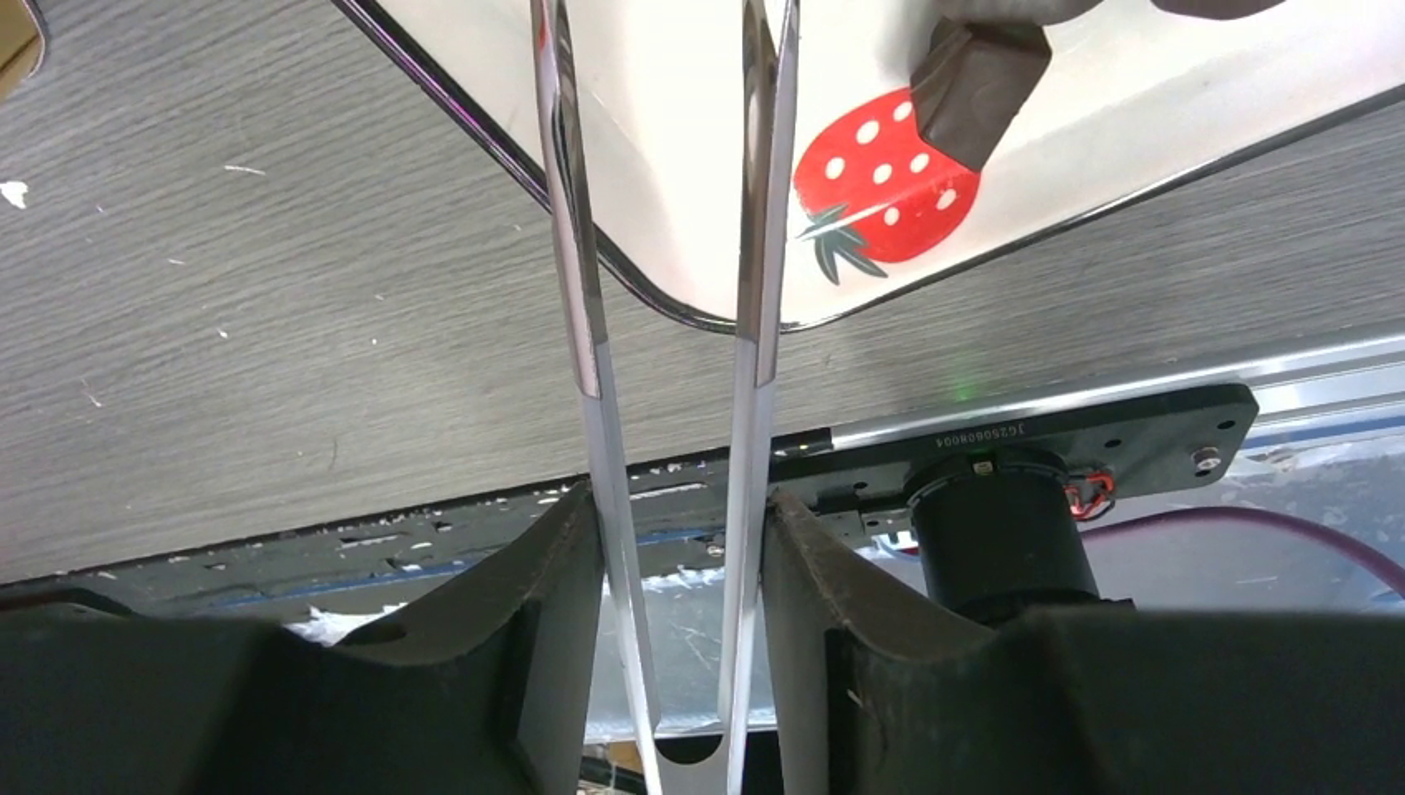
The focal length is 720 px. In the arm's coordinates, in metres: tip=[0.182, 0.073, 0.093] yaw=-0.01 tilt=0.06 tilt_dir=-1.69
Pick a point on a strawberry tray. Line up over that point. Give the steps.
Strawberry tray: at (1173, 91)
Spot straight below the gripper: (683, 243)
Gap right in the picture ≈ 0.113 m
Gap up in the picture ≈ 0.042 m
Picture right, in the arm's axes = (cos(yaw), sin(yaw)) = (cos(-0.01), sin(-0.01)) = (1.000, -0.010)
Picture up, in the arm's axes = (-sin(yaw), cos(yaw)) = (0.010, 1.000)
Move = gap right · picture right + gap up · picture up = 0.113 · (1.000, -0.010) + 0.042 · (0.010, 1.000) = (0.113, 0.041) m
Target = tip + move = (0.182, 0.073) + (0.113, 0.041) = (0.295, 0.114) m
Distance to move = √(0.113² + 0.041²) = 0.120 m
Already lined up (within 0.02 m)? 0.120 ≥ 0.02, so no
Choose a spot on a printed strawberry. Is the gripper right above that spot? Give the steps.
Printed strawberry: at (885, 191)
Spot straight below the gripper: (683, 243)
Gap right in the picture ≈ 0.053 m
Gap up in the picture ≈ 0.013 m
Picture right, in the arm's axes = (cos(yaw), sin(yaw)) = (cos(-0.01), sin(-0.01)) = (1.000, -0.010)
Picture up, in the arm's axes = (-sin(yaw), cos(yaw)) = (0.010, 1.000)
Move = gap right · picture right + gap up · picture up = 0.053 · (1.000, -0.010) + 0.013 · (0.010, 1.000) = (0.053, 0.012) m
Target = tip + move = (0.182, 0.073) + (0.053, 0.012) = (0.235, 0.085) m
Distance to move = √(0.053² + 0.012²) = 0.054 m
Lined up (within 0.02 m)? 0.054 ≥ 0.02, so no
